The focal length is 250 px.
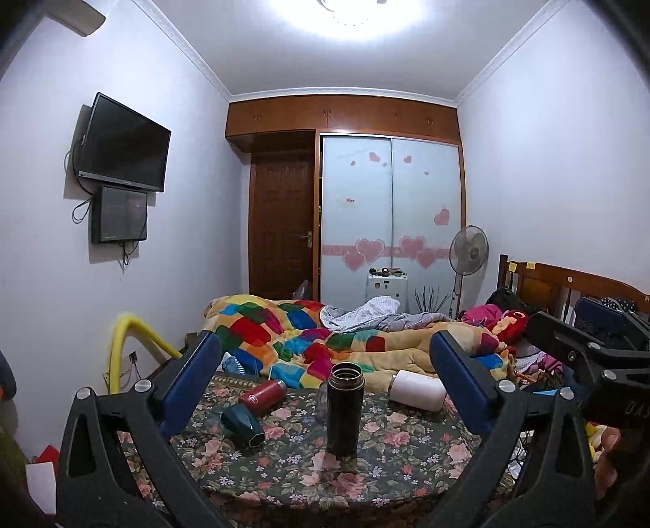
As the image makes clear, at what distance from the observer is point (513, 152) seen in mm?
1352

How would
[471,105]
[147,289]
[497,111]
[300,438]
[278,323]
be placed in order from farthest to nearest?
[471,105], [497,111], [147,289], [278,323], [300,438]

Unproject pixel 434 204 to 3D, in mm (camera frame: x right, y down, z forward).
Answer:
(1110, -579, 2330)

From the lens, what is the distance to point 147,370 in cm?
122.6

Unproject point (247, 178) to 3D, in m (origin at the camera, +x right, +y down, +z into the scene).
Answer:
(-1.013, -1.080, 3.010)

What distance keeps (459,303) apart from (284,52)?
2.89 meters

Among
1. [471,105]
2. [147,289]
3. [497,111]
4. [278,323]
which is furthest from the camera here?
[471,105]

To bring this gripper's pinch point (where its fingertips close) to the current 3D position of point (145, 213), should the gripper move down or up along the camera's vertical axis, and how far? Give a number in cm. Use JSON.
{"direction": "up", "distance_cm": 32.7}

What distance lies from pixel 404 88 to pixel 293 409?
9.305ft

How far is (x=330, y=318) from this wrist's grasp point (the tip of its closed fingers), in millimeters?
1216

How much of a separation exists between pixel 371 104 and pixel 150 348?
2.92 meters

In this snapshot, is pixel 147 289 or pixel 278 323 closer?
pixel 278 323

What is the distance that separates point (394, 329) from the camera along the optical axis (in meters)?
1.07

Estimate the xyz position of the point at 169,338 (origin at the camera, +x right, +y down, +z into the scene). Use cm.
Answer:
(-115.8, 57.3, 152.9)

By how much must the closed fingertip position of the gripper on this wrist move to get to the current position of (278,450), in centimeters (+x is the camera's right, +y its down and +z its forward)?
(-9.6, 35.1, 26.6)

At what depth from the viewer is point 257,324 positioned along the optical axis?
104.2 cm

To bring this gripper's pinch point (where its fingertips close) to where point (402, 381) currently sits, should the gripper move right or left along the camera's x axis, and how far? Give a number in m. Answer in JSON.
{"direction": "right", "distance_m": 0.183}

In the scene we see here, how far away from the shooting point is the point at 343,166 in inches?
92.85

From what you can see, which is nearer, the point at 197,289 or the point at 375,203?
the point at 197,289

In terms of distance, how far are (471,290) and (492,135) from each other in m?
1.49

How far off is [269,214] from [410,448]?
9.719 ft

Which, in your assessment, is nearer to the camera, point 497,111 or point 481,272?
point 497,111

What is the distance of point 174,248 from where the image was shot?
1.66 meters

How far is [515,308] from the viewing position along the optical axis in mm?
1153

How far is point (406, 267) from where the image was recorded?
2402 mm

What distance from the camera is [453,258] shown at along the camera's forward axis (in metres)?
1.86

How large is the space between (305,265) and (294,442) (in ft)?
8.75
